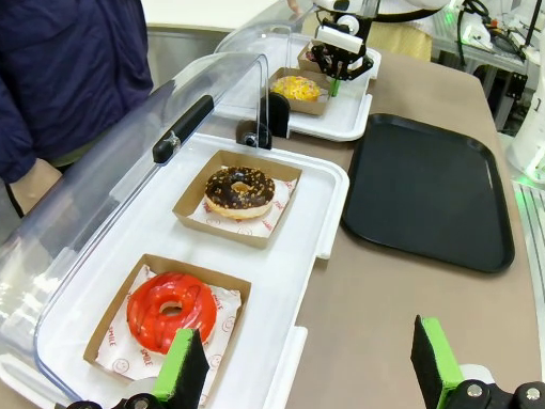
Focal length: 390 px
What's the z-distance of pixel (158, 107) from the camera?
0.357 m.

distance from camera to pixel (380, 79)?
0.865 m.

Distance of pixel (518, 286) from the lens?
0.445 m.

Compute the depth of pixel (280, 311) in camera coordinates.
0.413 m.

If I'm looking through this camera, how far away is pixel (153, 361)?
0.355 m.

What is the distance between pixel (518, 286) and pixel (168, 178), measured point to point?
0.524 m.

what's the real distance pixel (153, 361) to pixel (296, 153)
0.364 m.

